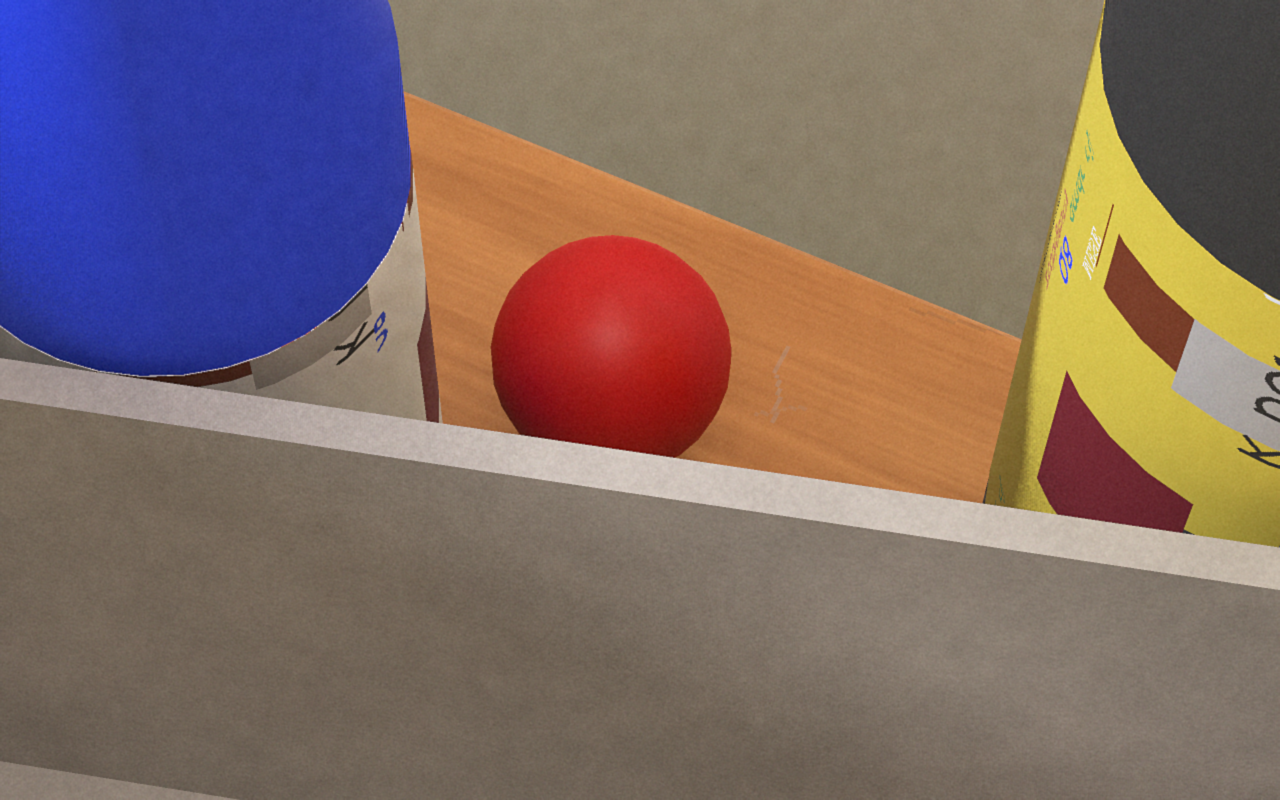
Q1. What's the depth of the ball at (612, 348) in this frame? No need to be exact. Reply in plain English.
A1. The distance from the camera to the ball at (612, 348) is 41 centimeters.

Q2. Report the depth value at the spot at pixel (434, 295). No need to be exact. Reply in plain English.
A2. The spot at pixel (434, 295) lies at roughly 46 centimeters from the camera.

Q3. Which one's nearer, the spot at pixel (1205, 53) or the spot at pixel (556, 799)? Reply in plain English.
A3. From the camera's viewpoint, the closer of the spot at pixel (1205, 53) and the spot at pixel (556, 799) is the spot at pixel (1205, 53).

